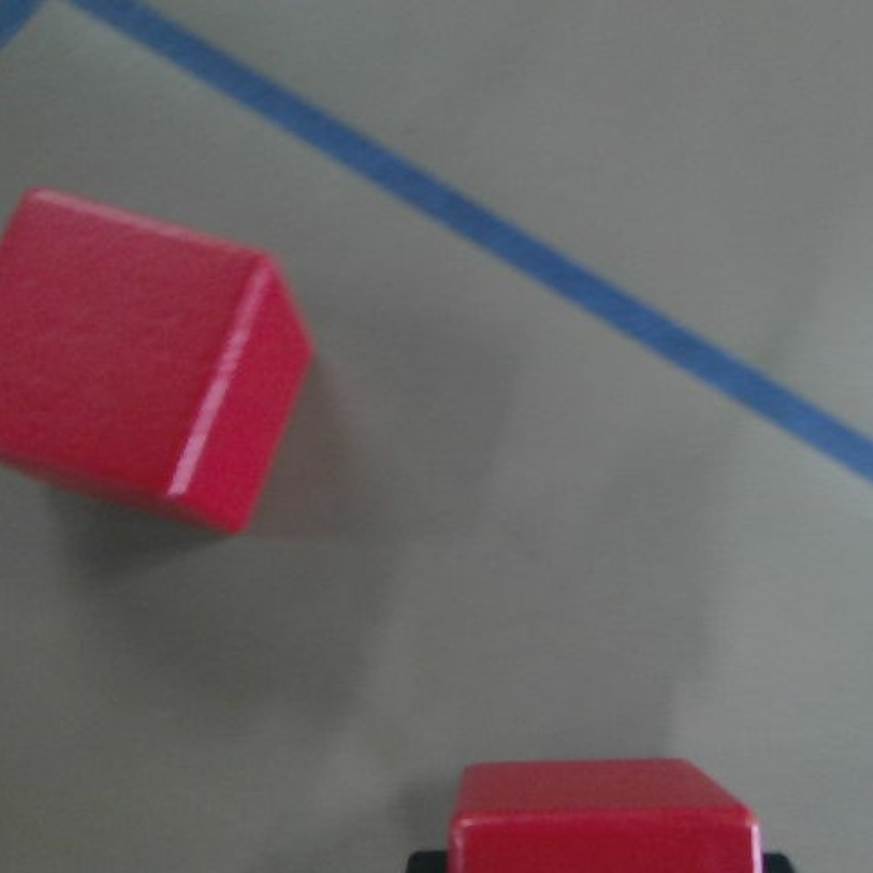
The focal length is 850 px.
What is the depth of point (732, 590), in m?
0.210
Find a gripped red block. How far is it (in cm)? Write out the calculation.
Position in the image: (604, 821)
Edges: (453, 815), (753, 815)
Span in pixels = 753 - 453 = 300 px
Physical span ≈ 5.1 cm
Depth = focal length * physical span / span in pixels = 850 * 5.1 / 300 = 14.4 cm
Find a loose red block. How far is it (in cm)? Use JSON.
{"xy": [124, 348], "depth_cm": 15.6}
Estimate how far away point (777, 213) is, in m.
0.232
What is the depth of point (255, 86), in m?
0.224
